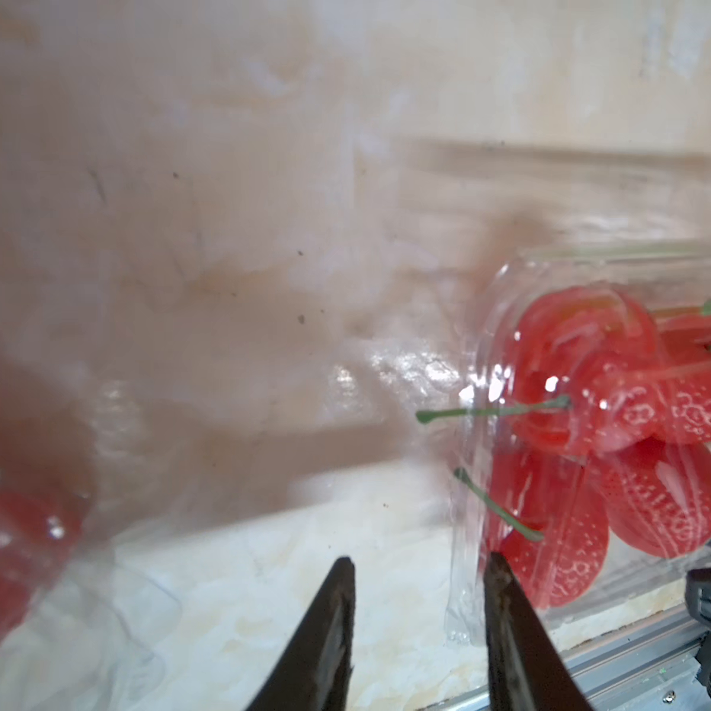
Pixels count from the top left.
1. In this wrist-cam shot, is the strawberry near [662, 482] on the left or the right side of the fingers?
right
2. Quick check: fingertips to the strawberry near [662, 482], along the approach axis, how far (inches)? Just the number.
0.7
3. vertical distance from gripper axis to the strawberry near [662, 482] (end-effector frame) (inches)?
0.4 up
